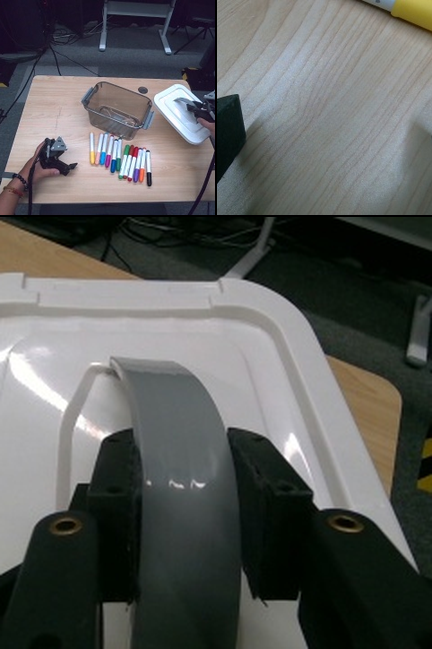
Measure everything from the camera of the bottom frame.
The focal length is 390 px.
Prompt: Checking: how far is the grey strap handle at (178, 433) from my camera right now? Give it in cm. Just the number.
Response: 9.0

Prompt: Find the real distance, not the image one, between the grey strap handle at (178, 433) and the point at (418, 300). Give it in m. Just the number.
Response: 2.065

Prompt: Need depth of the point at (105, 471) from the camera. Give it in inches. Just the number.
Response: 3.1

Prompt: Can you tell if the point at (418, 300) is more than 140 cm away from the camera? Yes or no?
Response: yes

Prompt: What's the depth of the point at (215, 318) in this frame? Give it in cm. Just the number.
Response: 20.5

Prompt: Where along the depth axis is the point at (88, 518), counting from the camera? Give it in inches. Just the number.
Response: 2.6

